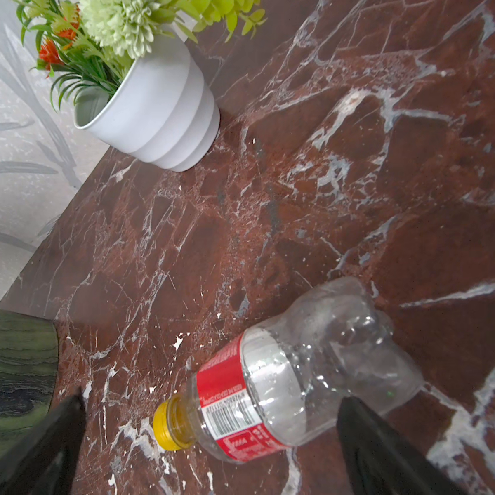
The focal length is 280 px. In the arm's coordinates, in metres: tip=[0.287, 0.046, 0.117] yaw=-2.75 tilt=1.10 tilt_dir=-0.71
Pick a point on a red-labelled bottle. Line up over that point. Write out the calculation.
Red-labelled bottle: pixel (272, 386)
Going straight down, the gripper lands at: (278, 404)
Error right in the image ≈ 0.000 m
Error up in the image ≈ 0.007 m
Image right, in the arm's axes = (cos(yaw), sin(yaw)) = (cos(-2.75), sin(-2.75)) = (-0.924, -0.382)
Image up, in the arm's axes = (-sin(yaw), cos(yaw)) = (0.382, -0.924)
Move = error right × image right + error up × image up = 0.000 × (-0.924, -0.382) + 0.007 × (0.382, -0.924) = (0.003, -0.006) m
Target = tip + move = (0.287, 0.046) + (0.003, -0.006) = (0.290, 0.040) m
Length of the move = √(0.003² + (-0.006)²) = 0.007 m
Lined up before the move (within 0.02 m)? 0.007 < 0.02, so yes
